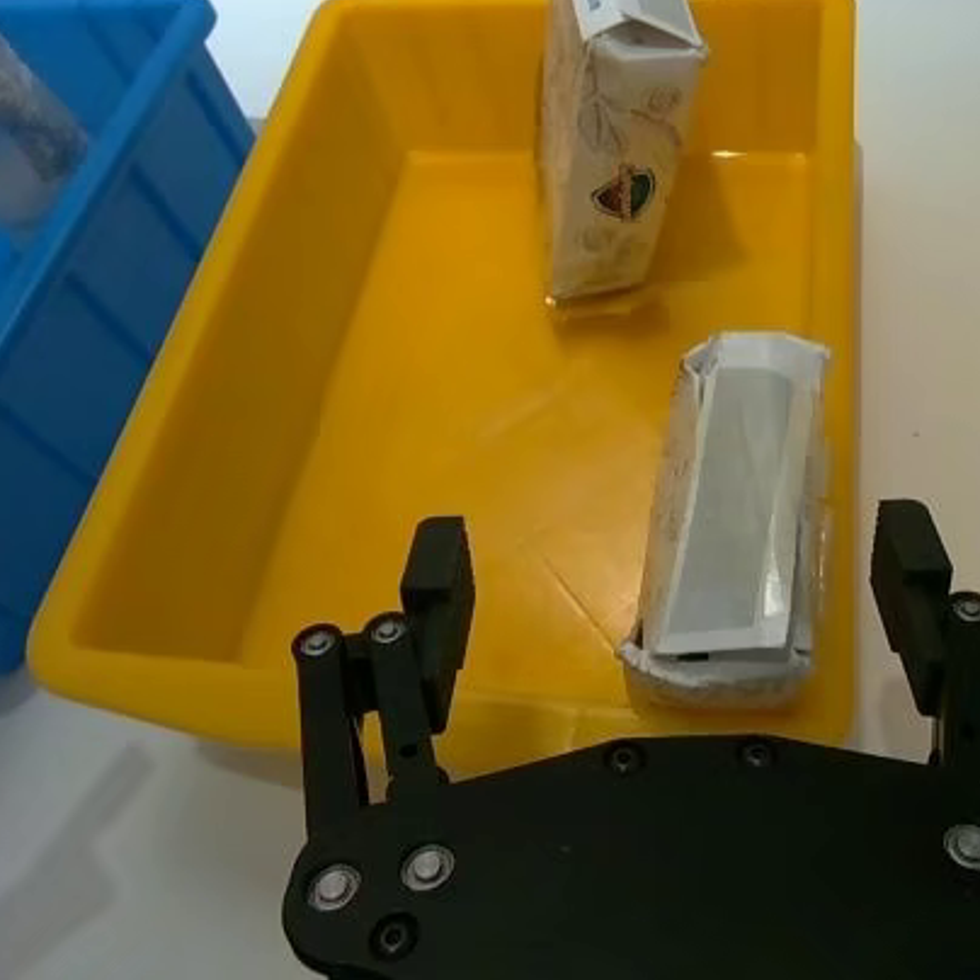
**Question:** Give me a length estimate for the small whitish carton seen at (x=743, y=510). Give it in centimeters. Digits only.
**Answer:** 7.1

**Question:** Which object, the small whitish carton seen at (x=743, y=510) or the beige patterned carton seen at (x=610, y=132), has more distance to the camera?
**Answer:** beige patterned carton

